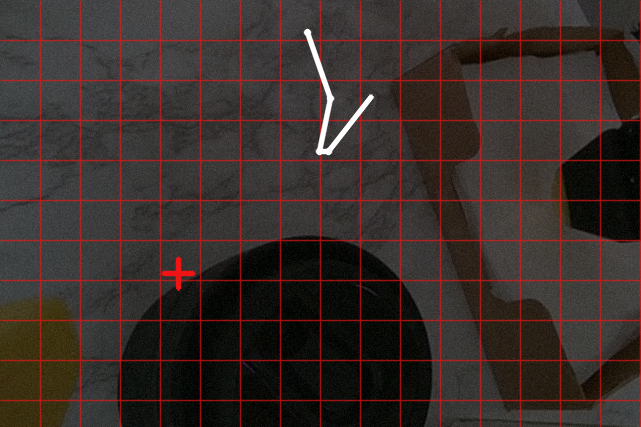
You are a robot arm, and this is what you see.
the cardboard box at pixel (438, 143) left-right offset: right 3.1 centimeters
